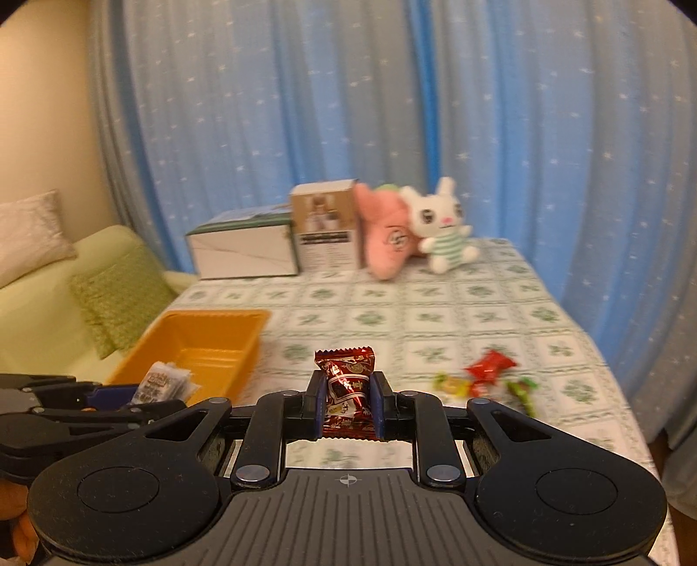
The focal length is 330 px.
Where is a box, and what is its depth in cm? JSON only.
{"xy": [325, 220], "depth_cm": 67.0}
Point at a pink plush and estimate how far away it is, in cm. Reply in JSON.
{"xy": [390, 242], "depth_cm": 66.2}
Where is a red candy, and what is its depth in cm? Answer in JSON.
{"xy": [347, 368], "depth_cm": 14.2}
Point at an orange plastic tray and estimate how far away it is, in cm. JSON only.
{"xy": [216, 345], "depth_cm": 51.6}
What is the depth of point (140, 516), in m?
0.038
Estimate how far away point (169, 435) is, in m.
0.071
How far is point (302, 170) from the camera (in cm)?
100.1
